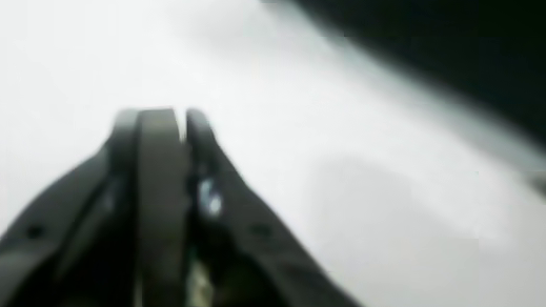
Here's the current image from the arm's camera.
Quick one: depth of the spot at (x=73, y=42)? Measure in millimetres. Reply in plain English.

That's 236 mm.

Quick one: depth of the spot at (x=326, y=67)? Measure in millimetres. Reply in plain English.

199 mm.

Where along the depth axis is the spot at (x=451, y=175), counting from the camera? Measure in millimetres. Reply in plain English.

It's about 194 mm away.

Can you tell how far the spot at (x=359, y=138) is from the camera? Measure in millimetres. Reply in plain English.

That's 201 mm.

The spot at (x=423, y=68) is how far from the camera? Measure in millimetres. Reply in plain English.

Maybe 189 mm.

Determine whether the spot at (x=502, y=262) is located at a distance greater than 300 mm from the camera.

no

